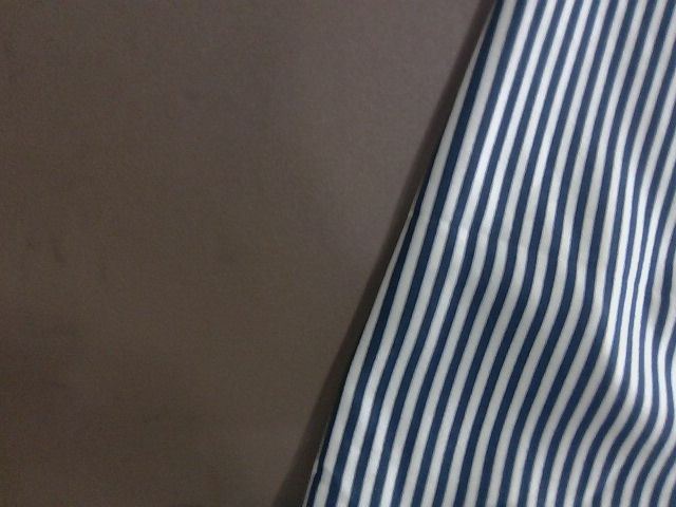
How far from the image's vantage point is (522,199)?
0.150m

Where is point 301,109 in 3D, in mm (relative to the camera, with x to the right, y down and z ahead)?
(-11, -42, 140)

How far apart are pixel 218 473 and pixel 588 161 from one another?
0.147 metres

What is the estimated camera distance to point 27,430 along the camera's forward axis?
137mm

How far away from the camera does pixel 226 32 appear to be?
0.135m

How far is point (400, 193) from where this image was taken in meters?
0.146

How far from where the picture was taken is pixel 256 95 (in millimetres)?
138

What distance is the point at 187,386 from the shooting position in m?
0.142

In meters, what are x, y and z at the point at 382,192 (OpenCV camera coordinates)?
(0.013, -0.019, 0.145)

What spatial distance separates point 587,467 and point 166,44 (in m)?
0.183

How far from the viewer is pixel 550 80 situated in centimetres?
14.8

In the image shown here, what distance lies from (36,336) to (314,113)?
3.90 inches

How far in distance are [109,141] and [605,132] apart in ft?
0.481

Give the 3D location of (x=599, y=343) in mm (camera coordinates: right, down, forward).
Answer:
(82, 27, 153)

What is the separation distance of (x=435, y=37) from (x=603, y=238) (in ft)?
0.264

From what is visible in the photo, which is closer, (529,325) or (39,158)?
(39,158)

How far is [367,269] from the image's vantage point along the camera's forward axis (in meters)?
0.146

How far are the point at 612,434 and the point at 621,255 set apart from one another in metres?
0.059

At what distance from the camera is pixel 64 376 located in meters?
0.137

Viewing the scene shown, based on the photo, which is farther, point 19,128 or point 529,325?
point 529,325
